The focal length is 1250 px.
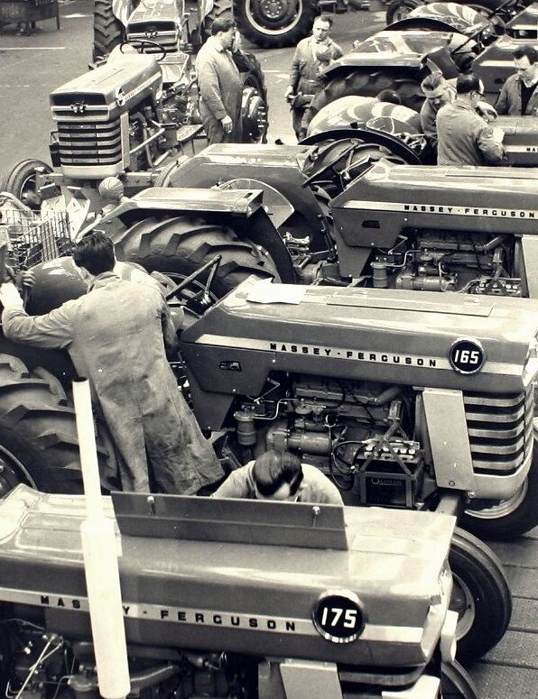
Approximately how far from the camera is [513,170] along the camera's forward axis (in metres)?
6.32

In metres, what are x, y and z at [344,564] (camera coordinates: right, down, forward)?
(0.19, 0.53, 3.12)

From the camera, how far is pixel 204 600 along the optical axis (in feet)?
10.2

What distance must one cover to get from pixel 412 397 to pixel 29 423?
1.40m

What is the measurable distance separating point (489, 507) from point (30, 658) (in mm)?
2265

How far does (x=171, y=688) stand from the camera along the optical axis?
327 centimetres

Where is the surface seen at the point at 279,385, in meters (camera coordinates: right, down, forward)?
(0.04, 0.14, 4.75)

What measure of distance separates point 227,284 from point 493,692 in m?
2.22

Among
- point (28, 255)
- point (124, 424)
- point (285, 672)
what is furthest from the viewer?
point (28, 255)

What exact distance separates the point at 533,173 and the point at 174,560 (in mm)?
3744

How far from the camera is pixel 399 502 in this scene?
4399 millimetres

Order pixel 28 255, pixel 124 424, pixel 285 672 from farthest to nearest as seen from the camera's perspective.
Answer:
1. pixel 28 255
2. pixel 124 424
3. pixel 285 672

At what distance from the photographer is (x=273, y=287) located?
4.86 meters

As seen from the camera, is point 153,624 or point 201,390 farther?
point 201,390

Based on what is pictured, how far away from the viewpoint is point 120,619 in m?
2.86

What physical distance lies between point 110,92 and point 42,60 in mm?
7122

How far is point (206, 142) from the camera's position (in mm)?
10236

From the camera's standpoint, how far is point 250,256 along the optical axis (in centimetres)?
574

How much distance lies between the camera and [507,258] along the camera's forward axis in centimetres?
627

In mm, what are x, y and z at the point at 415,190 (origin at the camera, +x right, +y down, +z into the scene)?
(727, -788, 6199)

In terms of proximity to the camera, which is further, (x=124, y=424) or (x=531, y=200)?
(x=531, y=200)

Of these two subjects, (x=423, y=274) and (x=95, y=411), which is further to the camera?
(x=423, y=274)

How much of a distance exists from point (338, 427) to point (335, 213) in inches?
74.5
